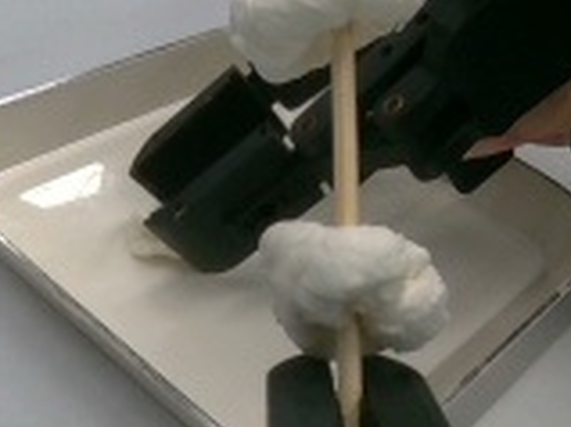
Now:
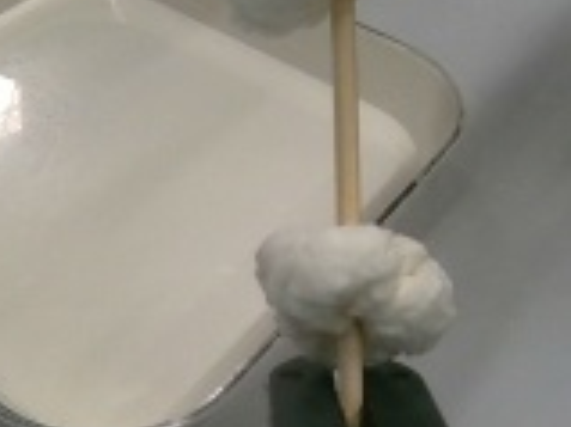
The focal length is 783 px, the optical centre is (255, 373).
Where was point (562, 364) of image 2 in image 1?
out of view
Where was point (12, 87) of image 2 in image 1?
hidden
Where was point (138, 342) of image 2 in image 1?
hidden
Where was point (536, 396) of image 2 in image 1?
out of view
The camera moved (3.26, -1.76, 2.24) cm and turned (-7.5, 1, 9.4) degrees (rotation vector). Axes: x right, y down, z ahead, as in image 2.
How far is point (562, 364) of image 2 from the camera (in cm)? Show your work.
Match in image 1: out of view, so can't triangulate
Depth by eye: about 17.9 cm
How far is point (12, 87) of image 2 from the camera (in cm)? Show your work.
Match in image 1: hidden, so can't triangulate
Depth by eye: about 21.7 cm
